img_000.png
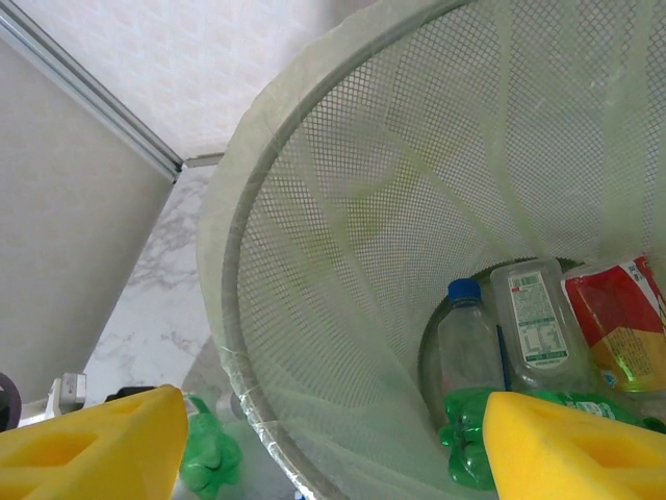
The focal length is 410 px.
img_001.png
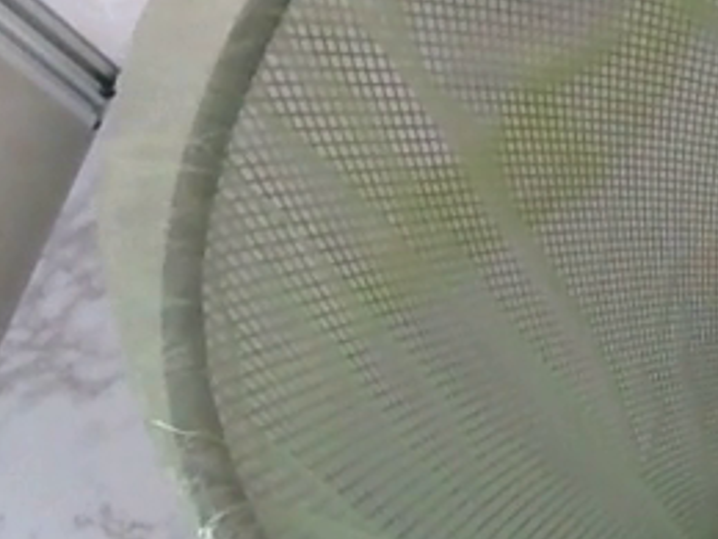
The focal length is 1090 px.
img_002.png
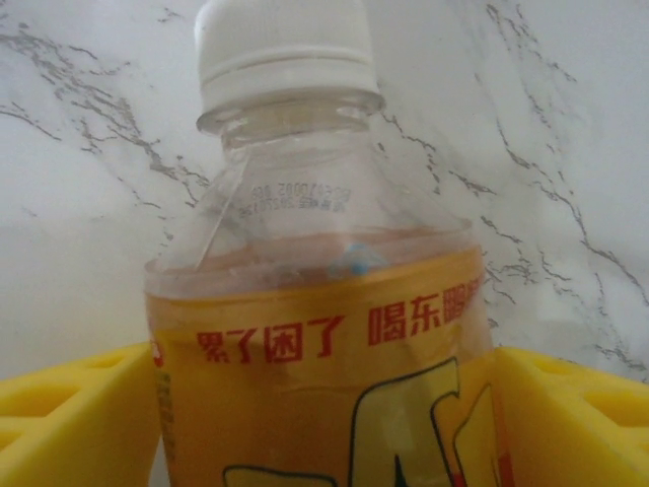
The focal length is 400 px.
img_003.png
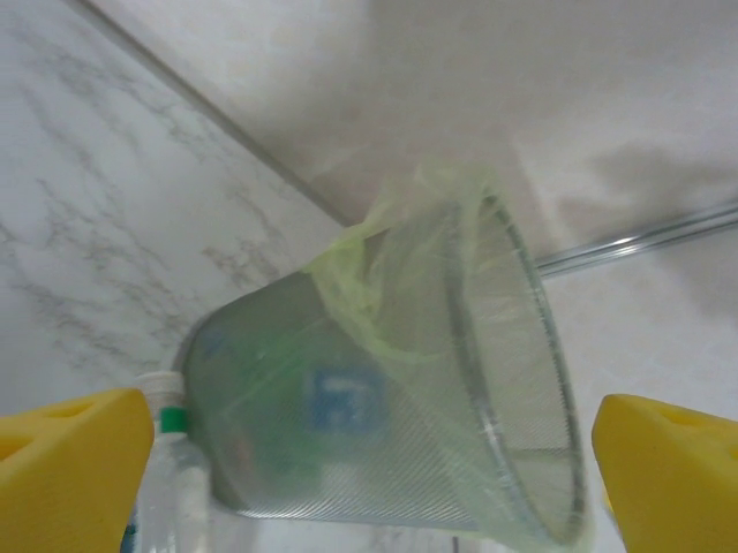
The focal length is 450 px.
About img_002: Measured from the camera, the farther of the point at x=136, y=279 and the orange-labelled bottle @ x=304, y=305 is the point at x=136, y=279.
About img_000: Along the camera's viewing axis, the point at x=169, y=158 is 84.3 cm out.
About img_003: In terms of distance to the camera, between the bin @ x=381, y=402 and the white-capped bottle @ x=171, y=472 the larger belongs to the white-capped bottle.
